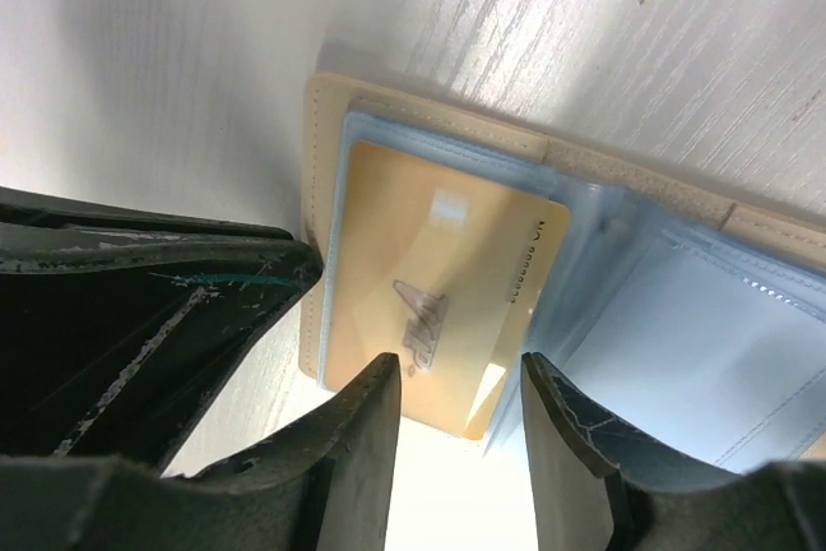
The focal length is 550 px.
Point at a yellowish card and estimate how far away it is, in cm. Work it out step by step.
Position in the image: (450, 237)
Edge pixels: (332, 262), (527, 325)
Apparent span = √((527 - 332)² + (325 - 262)²) = 205 px
Actual span ≈ 5.5 cm
Depth = focal length · actual span / apparent span = 550 · 5.5 / 205 = 14.8 cm
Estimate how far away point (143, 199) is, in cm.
16.9
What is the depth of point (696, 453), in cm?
14.7
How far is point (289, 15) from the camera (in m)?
0.128
